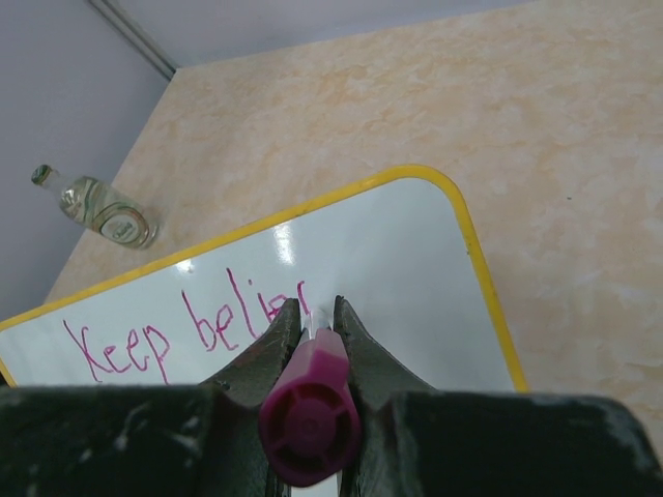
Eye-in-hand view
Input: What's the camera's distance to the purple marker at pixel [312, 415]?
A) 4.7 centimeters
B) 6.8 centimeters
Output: B
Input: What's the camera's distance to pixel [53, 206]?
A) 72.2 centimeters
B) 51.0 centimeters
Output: A
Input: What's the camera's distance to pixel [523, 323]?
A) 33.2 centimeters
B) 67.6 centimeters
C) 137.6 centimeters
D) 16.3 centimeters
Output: A
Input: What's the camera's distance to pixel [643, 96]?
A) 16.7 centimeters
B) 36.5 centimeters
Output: B
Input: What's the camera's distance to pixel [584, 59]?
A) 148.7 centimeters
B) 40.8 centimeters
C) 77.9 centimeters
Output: B
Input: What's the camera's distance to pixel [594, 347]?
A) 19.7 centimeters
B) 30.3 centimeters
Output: B
